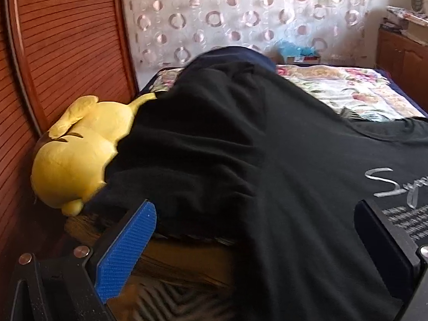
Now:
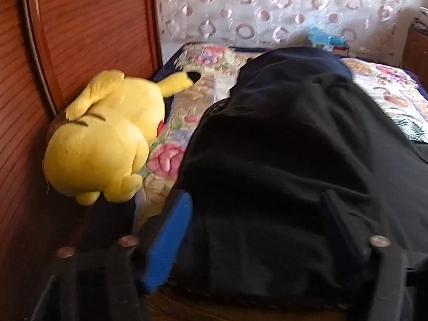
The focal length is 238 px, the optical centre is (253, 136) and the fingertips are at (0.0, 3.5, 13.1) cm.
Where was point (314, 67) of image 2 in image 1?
[224, 60]
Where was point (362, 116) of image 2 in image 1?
[266, 92]
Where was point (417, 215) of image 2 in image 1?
[339, 177]
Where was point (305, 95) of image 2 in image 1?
[199, 76]
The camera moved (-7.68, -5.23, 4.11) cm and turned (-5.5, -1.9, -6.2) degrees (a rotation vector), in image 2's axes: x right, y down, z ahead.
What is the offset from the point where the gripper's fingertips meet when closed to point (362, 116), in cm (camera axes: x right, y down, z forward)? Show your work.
In image 1: (266, 92)
Lens distortion: too large to triangulate
Estimated depth ≈ 20.1 cm
Right of the camera ≈ 10.0 cm
Down from the camera ≈ -1.8 cm
From the fingertips = (right, down, depth) - fingertips = (10.0, -1.8, 20.1) - (0.0, 3.5, 13.1) = (10.0, -5.3, 7.0) cm
If I closed now, would that point be between the fingertips? no
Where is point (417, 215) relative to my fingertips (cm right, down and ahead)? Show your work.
In image 1: (339, 177)
Lens distortion: too large to triangulate
Estimated depth ≈ 19.4 cm
Right of the camera ≈ 17.1 cm
Down from the camera ≈ 8.2 cm
From the fingertips = (right, down, depth) - fingertips = (17.1, 8.2, 19.4) - (0.0, 3.5, 13.1) = (17.1, 4.7, 6.3) cm
If I closed now, would that point be between the fingertips? no
